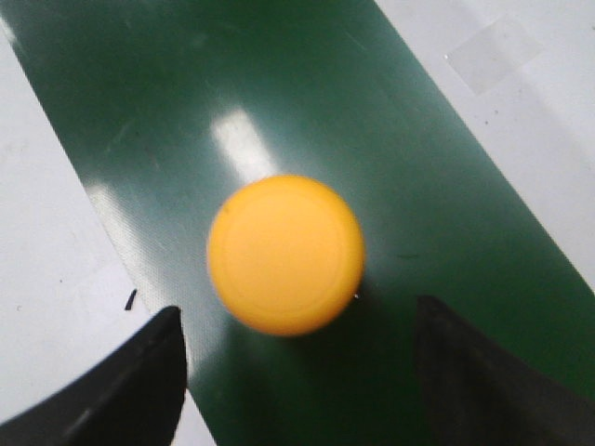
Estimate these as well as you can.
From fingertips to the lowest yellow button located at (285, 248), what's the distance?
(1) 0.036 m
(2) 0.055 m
(2) 0.055 m
